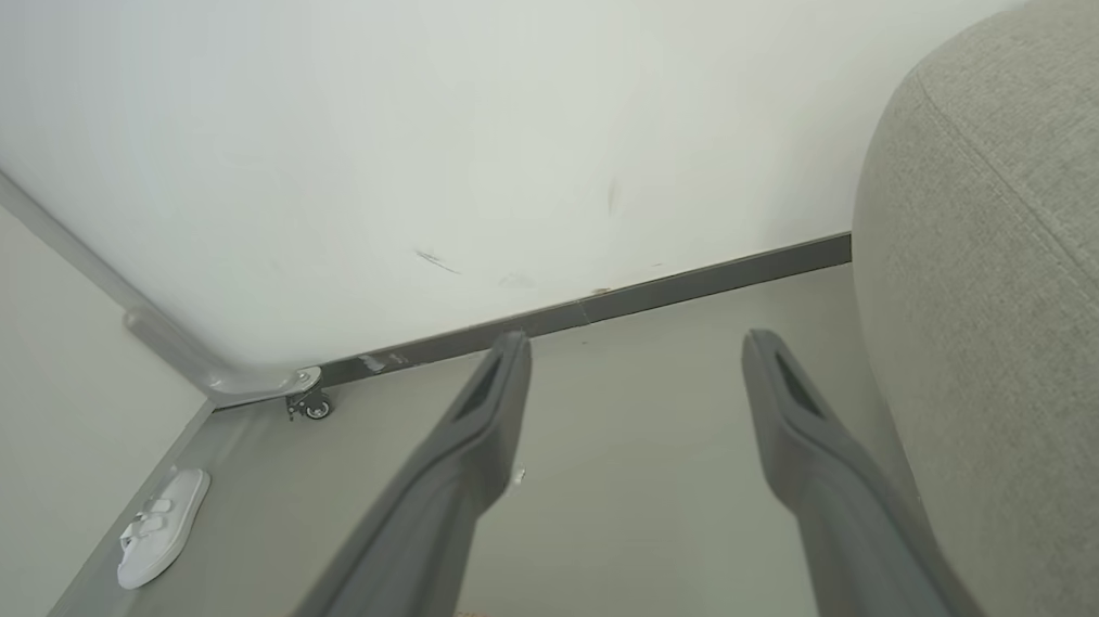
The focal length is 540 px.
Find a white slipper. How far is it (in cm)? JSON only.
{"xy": [161, 527], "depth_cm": 73.6}
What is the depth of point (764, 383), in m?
0.10
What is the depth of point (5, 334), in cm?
61.7
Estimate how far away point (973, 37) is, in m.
0.28
